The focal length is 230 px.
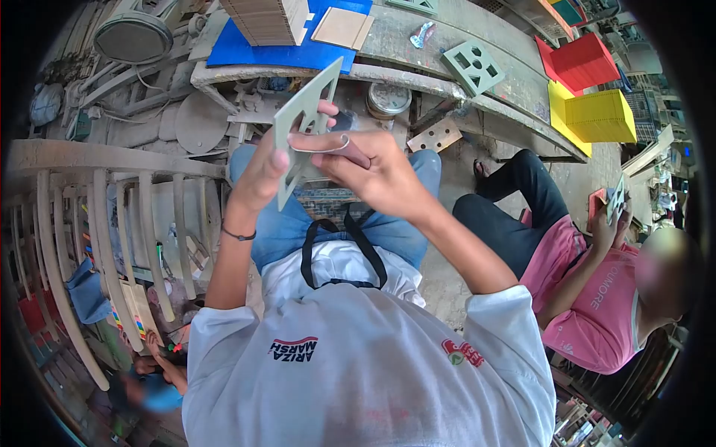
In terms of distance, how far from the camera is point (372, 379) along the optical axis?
16.6 cm

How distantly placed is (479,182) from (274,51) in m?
1.08

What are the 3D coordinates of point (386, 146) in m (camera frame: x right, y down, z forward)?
(0.027, -0.068, 0.177)

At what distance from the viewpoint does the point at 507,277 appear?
0.848 feet

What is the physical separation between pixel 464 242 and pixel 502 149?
119.2 cm

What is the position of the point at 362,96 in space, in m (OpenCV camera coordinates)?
(0.029, -0.456, 0.690)

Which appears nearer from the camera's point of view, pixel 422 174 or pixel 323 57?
pixel 323 57

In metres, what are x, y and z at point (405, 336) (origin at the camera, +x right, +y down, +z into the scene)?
(0.053, 0.110, 0.213)

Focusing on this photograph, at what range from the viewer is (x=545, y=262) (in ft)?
1.66

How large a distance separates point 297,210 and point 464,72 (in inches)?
19.71

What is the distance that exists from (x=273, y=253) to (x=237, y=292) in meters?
0.18

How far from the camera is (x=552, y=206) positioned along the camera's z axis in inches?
21.88

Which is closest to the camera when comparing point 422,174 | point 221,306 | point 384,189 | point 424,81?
point 384,189

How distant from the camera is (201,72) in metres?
0.37

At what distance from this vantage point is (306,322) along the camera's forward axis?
0.810 feet

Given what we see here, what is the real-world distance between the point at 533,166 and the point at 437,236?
700mm

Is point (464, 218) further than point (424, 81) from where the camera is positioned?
Yes

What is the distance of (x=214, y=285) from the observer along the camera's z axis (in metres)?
0.26

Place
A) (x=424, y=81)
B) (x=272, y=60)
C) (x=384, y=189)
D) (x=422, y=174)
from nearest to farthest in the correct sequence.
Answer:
(x=384, y=189), (x=272, y=60), (x=424, y=81), (x=422, y=174)

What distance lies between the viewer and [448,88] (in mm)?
421

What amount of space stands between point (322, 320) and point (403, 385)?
0.426ft

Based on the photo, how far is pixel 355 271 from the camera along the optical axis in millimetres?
400
